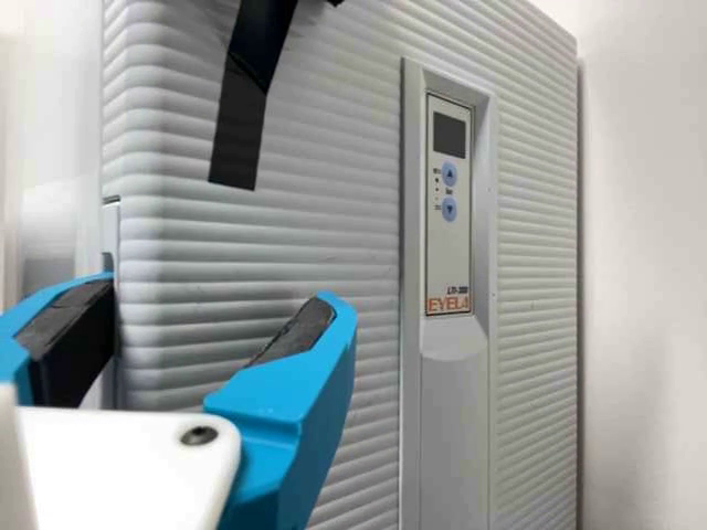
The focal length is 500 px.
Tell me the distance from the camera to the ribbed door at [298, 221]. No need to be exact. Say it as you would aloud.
One hundred forty-three millimetres
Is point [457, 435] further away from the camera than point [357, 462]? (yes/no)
Yes
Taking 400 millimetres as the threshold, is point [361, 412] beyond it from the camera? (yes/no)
No
